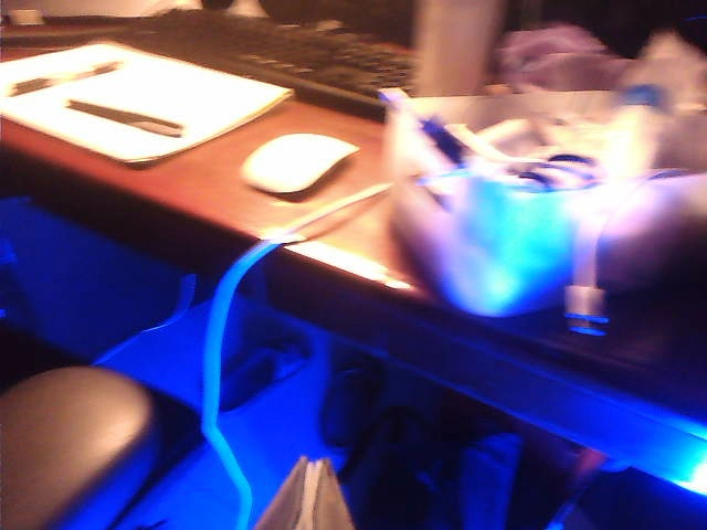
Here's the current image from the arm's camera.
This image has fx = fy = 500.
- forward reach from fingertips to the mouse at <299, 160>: 35.9 cm
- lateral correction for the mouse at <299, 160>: left
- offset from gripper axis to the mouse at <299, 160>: 4.9 cm to the left, 5.1 cm down
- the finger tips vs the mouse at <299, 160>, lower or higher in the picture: lower
